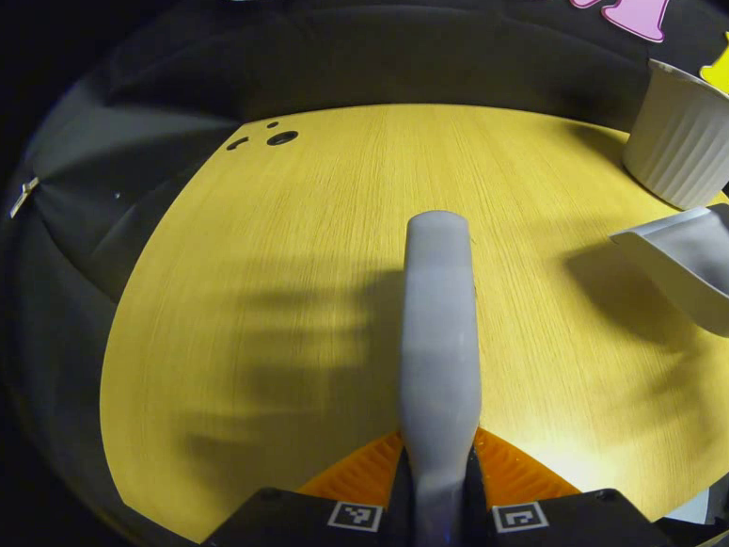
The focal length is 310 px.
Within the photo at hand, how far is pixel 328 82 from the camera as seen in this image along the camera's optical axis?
17.77 inches

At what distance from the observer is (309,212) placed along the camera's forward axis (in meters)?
0.32

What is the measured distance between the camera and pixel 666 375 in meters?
0.15

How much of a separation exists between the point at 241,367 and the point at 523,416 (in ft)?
0.73

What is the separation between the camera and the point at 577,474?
127 mm

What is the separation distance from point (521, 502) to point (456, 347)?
0.07 meters

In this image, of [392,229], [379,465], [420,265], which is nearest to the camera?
[379,465]

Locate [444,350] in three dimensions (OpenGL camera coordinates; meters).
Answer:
(0.030, -0.034, -0.109)

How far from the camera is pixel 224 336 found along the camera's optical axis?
0.24m

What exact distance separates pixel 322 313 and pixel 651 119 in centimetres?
54.4

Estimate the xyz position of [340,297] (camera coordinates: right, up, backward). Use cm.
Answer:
(-2.1, -2.2, -25.0)

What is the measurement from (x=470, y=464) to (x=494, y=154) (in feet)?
1.35

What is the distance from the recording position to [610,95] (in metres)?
0.35

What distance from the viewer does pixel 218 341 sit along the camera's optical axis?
24.1 cm

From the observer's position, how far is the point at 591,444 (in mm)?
139

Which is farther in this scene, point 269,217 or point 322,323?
point 269,217

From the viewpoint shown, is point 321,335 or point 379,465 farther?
point 321,335

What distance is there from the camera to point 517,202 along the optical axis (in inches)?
11.73

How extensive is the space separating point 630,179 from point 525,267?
1.084ft

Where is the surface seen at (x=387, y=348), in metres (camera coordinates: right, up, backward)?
(0.015, -0.063, -0.216)

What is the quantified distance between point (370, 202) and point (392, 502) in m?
0.30

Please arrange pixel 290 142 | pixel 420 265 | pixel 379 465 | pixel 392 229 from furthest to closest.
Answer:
pixel 290 142 > pixel 392 229 > pixel 420 265 > pixel 379 465
